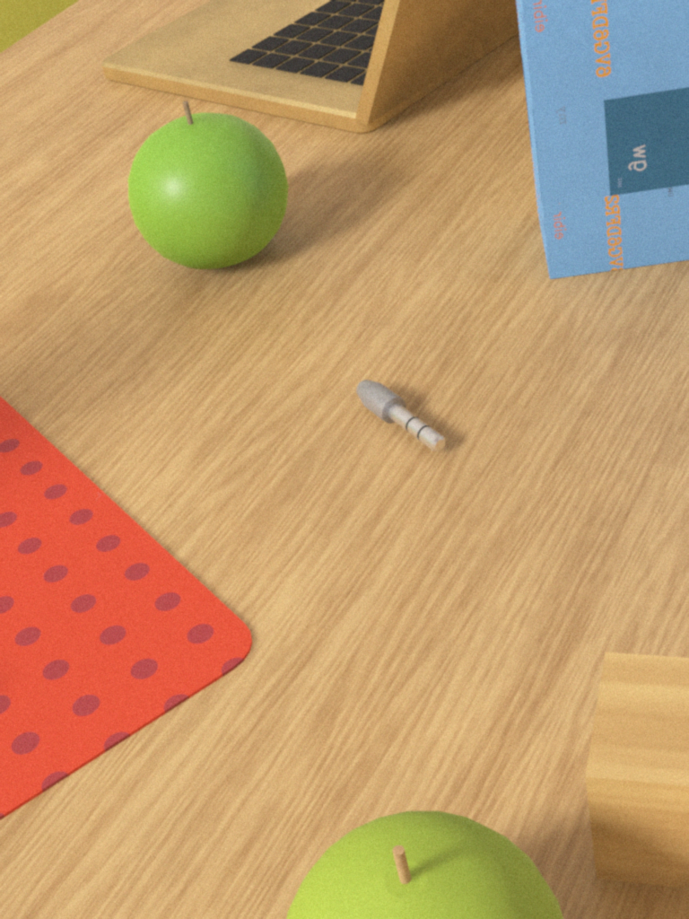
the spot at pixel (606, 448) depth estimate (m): 0.496
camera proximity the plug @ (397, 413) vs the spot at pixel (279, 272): plug @ (397, 413)
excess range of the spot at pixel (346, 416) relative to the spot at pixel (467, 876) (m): 0.240
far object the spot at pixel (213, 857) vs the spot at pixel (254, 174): spot at pixel (254, 174)
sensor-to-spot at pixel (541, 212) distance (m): 0.590
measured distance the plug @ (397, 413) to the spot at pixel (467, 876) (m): 0.246
